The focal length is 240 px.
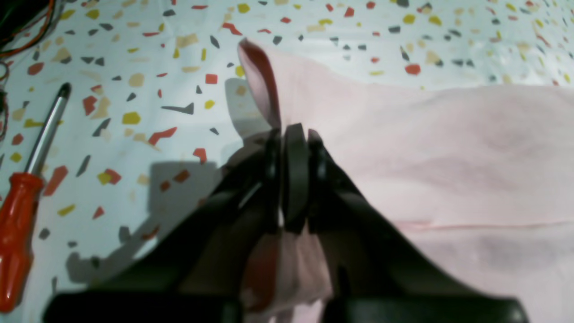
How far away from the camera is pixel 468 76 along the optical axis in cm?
20.6

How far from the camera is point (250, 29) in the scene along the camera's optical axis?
8.48 inches

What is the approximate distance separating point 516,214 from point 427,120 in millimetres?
82

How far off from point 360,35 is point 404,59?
4.4 centimetres

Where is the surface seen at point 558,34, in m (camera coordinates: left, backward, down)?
(-0.255, -0.226, -0.124)

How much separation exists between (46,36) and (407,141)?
305 millimetres

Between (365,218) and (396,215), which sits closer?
(365,218)

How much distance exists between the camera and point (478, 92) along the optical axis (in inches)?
7.44

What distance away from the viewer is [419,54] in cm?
21.3

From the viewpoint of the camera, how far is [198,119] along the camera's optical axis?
0.184 metres

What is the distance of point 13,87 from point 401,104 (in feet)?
0.980

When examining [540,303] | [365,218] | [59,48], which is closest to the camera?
[365,218]

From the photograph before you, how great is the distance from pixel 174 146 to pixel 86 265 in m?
0.089

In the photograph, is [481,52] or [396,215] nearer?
[396,215]

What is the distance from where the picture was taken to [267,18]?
0.727ft

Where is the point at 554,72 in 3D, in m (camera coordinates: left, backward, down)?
(-0.231, -0.209, -0.080)

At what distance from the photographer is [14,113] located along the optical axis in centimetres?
17.7

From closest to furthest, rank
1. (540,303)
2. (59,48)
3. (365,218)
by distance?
1. (365,218)
2. (540,303)
3. (59,48)

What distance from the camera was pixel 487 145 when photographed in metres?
0.171

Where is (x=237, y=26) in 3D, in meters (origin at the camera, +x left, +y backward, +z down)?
(0.049, -0.216, -0.123)

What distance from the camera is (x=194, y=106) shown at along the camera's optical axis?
187 millimetres

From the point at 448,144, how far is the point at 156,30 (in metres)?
0.253
